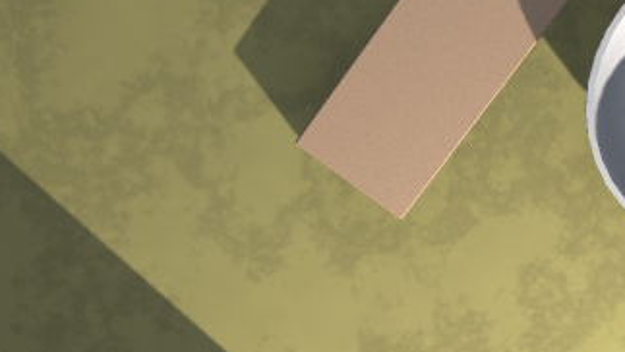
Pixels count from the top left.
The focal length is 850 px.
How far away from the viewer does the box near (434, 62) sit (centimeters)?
39.5 cm

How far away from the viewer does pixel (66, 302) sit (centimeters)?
45.1 cm

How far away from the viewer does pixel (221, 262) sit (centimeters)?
44.2 cm

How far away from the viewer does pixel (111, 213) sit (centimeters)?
44.0 cm

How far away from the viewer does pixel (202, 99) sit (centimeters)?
42.7 cm

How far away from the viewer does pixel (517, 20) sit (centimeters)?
38.9 cm

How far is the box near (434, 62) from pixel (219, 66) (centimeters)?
10.5 cm

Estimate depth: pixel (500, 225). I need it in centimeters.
42.9 cm

